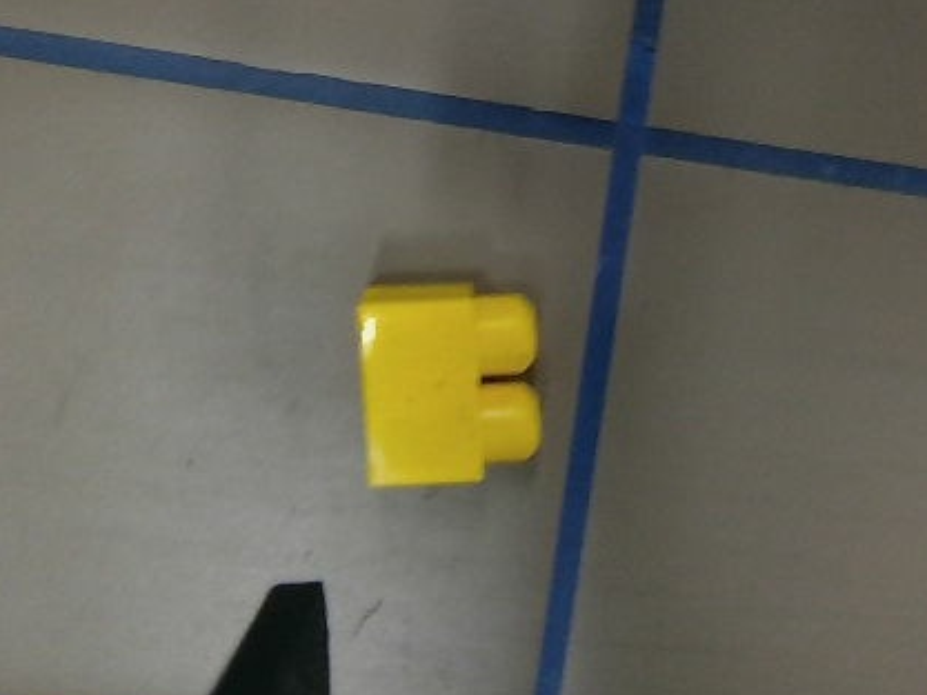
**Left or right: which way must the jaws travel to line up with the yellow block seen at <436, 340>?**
Left.

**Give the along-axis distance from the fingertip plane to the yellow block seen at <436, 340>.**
Approximately 17.0cm.

